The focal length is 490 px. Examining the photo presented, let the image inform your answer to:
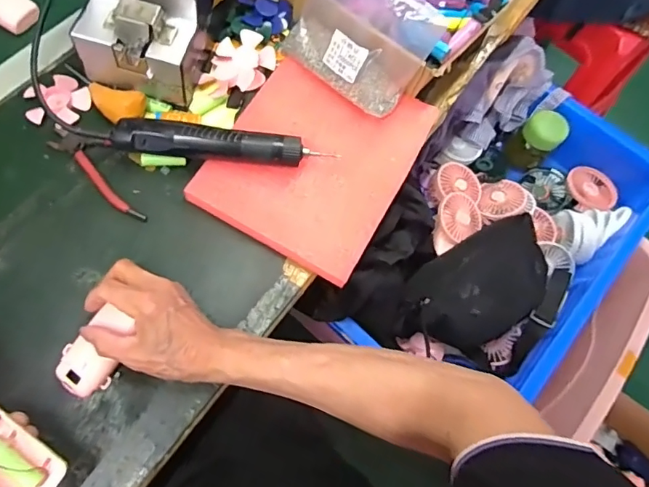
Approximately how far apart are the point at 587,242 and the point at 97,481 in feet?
2.472

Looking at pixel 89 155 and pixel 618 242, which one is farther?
pixel 618 242

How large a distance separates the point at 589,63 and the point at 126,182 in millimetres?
1013

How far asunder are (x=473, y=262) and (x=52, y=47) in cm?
63.2

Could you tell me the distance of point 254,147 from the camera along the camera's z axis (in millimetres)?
494

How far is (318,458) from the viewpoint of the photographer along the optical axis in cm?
47.8

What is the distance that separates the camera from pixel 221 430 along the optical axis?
1.663 feet

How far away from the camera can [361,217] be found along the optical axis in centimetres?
52.5

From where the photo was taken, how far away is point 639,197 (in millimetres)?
867

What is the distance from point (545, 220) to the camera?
34.56 inches

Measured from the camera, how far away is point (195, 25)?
0.498 m

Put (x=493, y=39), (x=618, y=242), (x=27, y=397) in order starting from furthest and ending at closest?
(x=618, y=242), (x=493, y=39), (x=27, y=397)

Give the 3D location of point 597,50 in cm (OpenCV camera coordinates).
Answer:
(56.0, -40.5, 106.3)

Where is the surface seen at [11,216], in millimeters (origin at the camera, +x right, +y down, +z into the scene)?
(-324, -27, 468)

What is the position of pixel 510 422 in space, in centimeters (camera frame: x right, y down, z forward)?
(12.0, 11.7, 34.7)

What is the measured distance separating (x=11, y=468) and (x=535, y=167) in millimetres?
895

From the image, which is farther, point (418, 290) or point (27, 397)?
point (418, 290)

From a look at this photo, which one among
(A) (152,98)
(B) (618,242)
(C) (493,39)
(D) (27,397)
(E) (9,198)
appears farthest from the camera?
(B) (618,242)

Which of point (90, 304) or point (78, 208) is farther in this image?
point (78, 208)

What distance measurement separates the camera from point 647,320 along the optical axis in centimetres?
88.2

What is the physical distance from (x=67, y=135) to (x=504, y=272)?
61.4 cm

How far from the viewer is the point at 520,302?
74.9 centimetres

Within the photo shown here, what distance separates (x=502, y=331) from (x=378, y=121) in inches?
15.10
